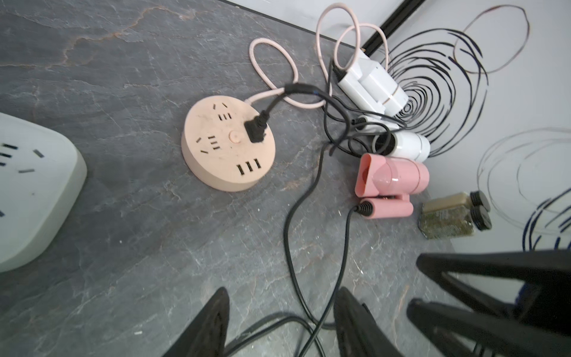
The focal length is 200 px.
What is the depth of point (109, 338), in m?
0.154
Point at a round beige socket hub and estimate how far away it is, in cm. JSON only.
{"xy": [229, 161], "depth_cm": 22.3}
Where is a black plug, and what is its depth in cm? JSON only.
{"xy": [256, 125], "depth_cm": 23.5}
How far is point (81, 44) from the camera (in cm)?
21.1
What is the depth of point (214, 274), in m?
0.205
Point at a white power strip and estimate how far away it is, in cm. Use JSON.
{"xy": [48, 182], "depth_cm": 14.3}
